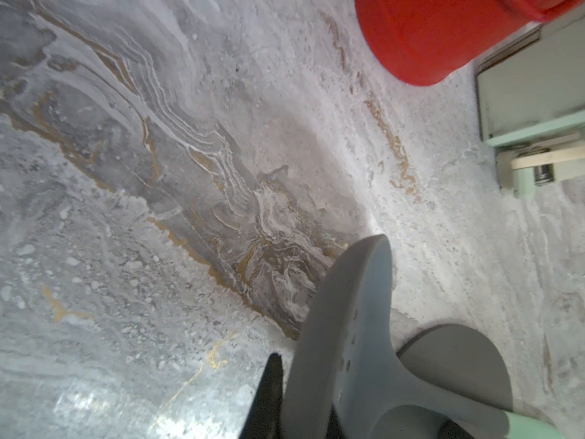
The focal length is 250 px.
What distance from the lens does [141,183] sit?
112 millimetres

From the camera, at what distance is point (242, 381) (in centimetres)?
12.4

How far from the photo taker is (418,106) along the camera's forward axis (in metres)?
0.164

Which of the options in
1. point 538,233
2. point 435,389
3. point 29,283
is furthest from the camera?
point 538,233

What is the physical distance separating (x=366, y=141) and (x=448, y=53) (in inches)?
2.28

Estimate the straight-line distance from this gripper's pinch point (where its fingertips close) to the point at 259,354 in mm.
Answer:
40

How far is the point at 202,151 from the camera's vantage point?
0.394 ft

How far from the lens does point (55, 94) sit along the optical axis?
4.04 inches

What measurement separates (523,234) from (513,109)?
3.87 inches

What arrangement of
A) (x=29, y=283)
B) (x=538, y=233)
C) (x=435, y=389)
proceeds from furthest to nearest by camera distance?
(x=538, y=233) → (x=435, y=389) → (x=29, y=283)

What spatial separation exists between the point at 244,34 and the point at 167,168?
7.5cm

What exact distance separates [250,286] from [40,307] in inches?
3.32

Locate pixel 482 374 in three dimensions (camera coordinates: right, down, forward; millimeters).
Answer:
(137, 104, 173)

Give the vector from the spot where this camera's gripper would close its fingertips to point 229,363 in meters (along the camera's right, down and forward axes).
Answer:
(-0.033, 0.016, 0.028)

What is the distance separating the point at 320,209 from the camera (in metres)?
0.140

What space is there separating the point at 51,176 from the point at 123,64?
0.176ft

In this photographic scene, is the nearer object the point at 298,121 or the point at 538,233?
the point at 298,121

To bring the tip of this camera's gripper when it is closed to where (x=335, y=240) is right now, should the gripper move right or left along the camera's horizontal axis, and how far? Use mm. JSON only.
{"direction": "right", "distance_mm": 23}

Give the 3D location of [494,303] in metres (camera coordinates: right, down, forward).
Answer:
(0.156, 0.060, 0.186)

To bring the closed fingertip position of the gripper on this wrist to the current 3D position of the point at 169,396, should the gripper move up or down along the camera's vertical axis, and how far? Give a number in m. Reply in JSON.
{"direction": "down", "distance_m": 0.025}

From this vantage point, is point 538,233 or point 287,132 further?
point 538,233

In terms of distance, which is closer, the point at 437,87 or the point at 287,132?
the point at 287,132

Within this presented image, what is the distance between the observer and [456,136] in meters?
0.174

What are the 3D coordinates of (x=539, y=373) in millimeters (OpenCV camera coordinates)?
(210, 122, 203)

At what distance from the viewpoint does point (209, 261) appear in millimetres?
121

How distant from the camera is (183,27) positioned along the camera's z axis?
0.389ft

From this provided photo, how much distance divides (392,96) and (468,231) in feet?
0.346
